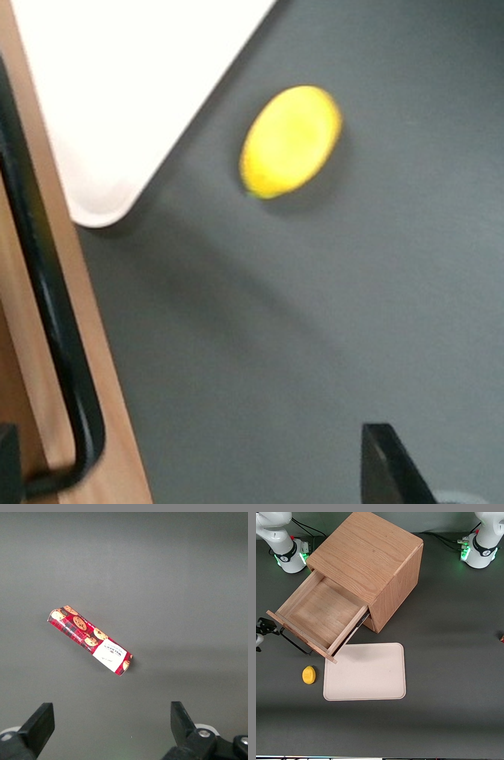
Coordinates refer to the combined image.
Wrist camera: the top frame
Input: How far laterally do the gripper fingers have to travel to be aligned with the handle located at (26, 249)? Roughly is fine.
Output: 49 mm to the left
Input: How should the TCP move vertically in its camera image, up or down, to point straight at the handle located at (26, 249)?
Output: up
